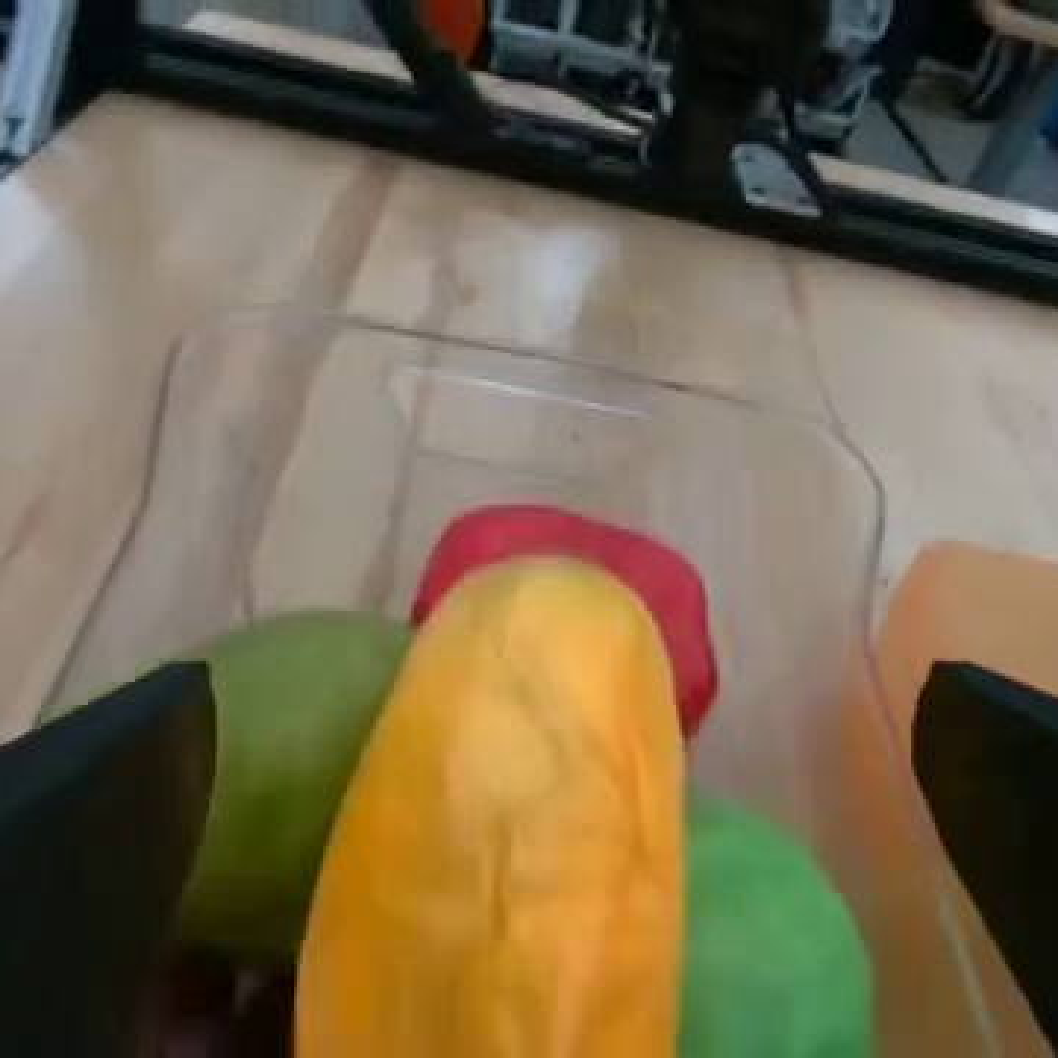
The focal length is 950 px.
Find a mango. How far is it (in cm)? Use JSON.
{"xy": [501, 894], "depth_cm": 11.6}
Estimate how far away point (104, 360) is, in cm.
37.2
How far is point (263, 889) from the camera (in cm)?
16.3
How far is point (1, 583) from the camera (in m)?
0.28
